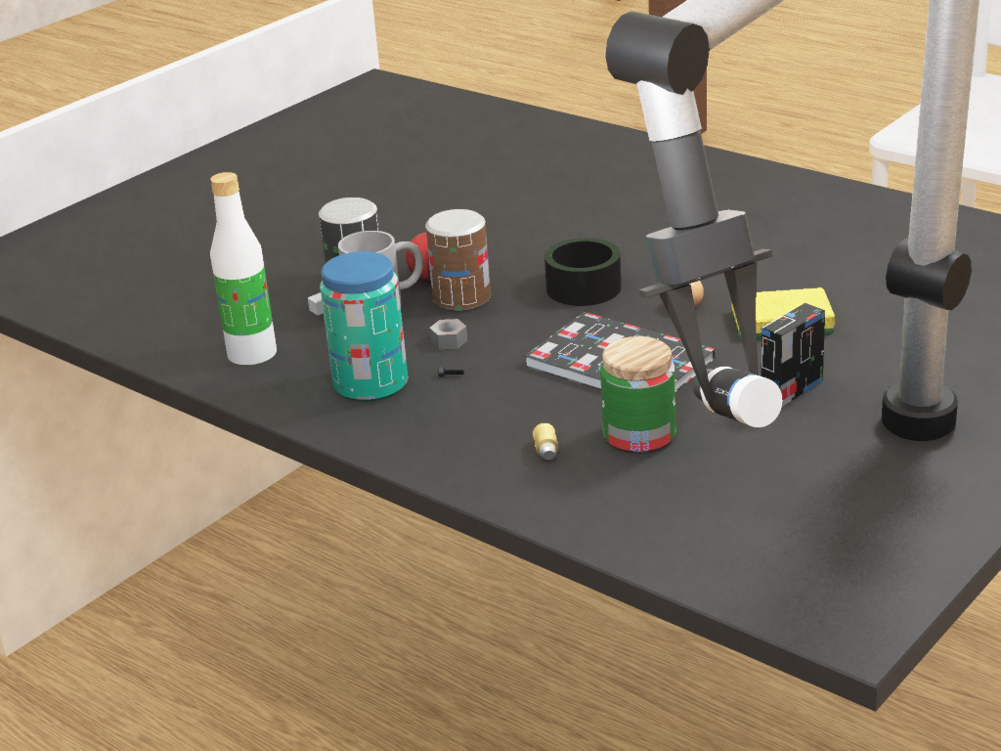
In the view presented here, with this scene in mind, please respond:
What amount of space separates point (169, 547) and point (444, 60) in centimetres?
238.9

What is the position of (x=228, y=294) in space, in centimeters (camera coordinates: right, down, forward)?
(-32.0, -9.5, 197.7)

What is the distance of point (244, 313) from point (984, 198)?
7.644ft

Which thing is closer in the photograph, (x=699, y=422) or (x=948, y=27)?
(x=948, y=27)

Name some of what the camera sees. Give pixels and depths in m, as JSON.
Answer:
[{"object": "bottle", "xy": [741, 396], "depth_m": 1.436}]

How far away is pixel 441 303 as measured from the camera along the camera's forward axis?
210.4 centimetres

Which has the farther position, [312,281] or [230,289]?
[312,281]

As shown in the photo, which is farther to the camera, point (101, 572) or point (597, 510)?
point (101, 572)

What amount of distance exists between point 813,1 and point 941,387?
354.6cm

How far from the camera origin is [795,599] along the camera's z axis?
5.131 ft

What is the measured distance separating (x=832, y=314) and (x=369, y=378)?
21.63 inches

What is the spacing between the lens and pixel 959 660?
8.082 feet

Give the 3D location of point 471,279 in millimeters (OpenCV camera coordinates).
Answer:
(-36, -119, 2080)

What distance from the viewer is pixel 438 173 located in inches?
97.84

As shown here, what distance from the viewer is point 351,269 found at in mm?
1879

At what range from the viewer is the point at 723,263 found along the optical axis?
144.1 centimetres

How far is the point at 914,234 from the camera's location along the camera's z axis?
1690mm

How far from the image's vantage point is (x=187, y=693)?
2514 millimetres
